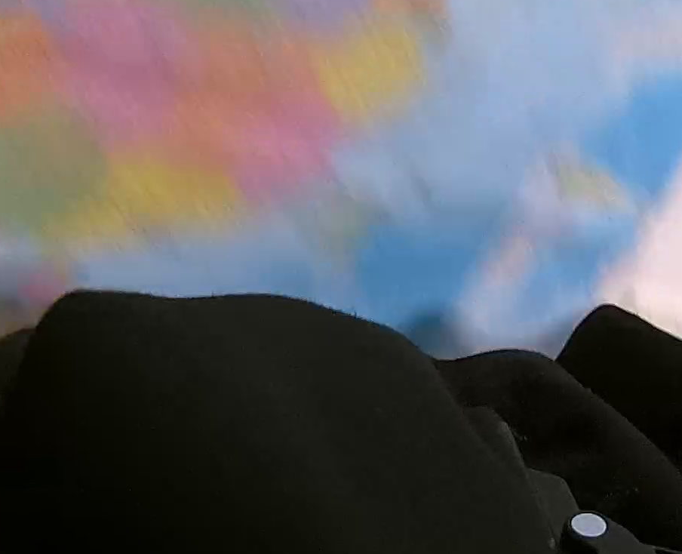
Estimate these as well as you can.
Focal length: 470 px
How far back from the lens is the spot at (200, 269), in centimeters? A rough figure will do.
approximately 28 centimeters
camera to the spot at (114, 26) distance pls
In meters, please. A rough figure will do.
approximately 0.18 meters
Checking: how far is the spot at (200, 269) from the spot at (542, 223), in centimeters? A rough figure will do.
approximately 23 centimeters
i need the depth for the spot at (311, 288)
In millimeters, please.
approximately 298 millimeters
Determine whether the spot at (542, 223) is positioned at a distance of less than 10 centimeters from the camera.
nope
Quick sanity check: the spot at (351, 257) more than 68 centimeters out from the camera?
nope
